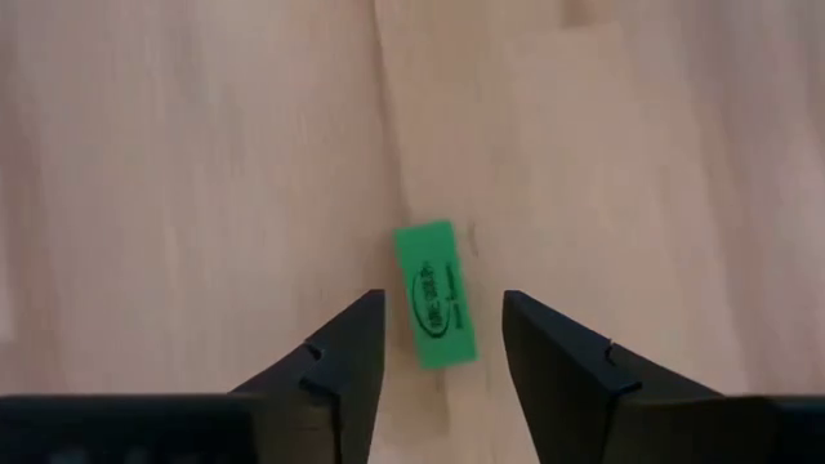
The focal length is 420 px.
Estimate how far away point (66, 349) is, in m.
0.141
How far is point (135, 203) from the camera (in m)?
0.146
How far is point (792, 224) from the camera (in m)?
0.157
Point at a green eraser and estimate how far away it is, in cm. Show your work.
Position in the image: (433, 293)
Edge pixels: (421, 224), (449, 365)
Apparent size = sqrt((449 - 421)**2 + (365 - 224)**2) = 144 px
True size ~ 4.8 cm
Depth = focal length * true size / apparent size = 420 * 4.8 / 144 = 14.0 cm
